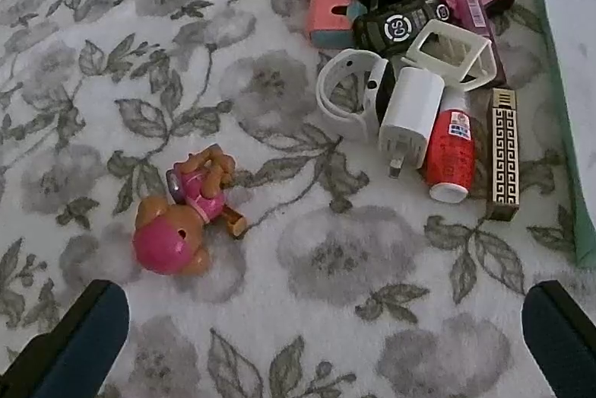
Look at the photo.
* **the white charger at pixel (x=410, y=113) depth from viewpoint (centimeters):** 24.7
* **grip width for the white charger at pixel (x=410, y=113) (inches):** 1.1
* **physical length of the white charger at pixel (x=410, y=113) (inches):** 2.5
